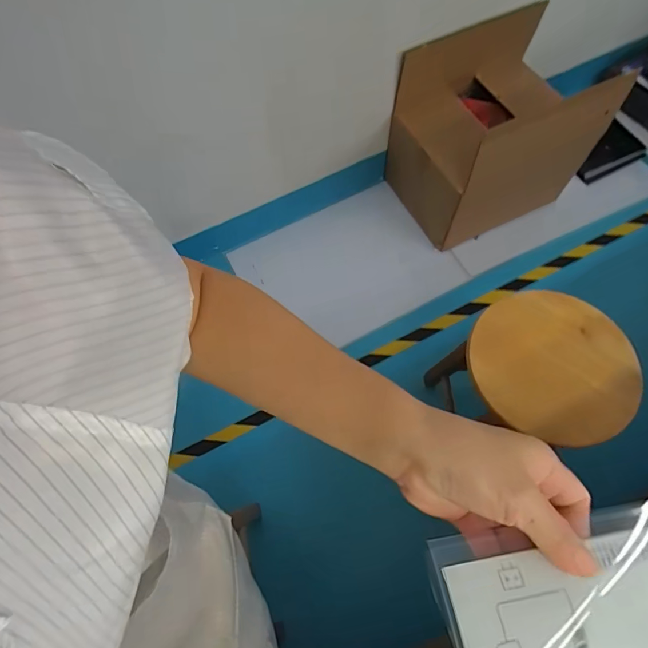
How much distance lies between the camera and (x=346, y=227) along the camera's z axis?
149.3cm

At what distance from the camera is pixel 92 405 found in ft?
0.527

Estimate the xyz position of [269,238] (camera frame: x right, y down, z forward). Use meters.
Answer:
(-0.204, -0.315, 1.528)

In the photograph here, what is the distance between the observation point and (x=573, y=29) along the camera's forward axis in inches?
62.09

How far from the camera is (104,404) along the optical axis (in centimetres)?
16.3

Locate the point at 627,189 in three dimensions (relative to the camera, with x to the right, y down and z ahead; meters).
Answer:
(1.136, -0.505, 1.579)

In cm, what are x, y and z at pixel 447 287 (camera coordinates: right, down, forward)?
(42.7, -12.7, 144.6)

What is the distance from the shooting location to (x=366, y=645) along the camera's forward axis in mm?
879

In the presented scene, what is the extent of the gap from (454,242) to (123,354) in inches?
53.47

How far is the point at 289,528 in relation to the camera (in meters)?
1.058

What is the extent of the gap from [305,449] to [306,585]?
1.048 feet

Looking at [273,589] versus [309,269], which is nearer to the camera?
[273,589]

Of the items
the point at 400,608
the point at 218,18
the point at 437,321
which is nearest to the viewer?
the point at 218,18

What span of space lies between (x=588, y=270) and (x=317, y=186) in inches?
38.26

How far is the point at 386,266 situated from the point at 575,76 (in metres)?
1.092

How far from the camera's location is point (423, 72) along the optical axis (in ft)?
3.860

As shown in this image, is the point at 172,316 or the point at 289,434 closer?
the point at 172,316

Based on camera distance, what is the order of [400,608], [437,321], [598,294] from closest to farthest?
[400,608] → [437,321] → [598,294]

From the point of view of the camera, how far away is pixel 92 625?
0.586 ft

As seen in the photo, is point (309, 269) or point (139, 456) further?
point (309, 269)

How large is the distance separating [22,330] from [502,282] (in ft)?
4.417

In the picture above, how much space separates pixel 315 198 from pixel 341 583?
3.950ft

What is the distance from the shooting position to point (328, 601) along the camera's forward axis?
0.954 metres
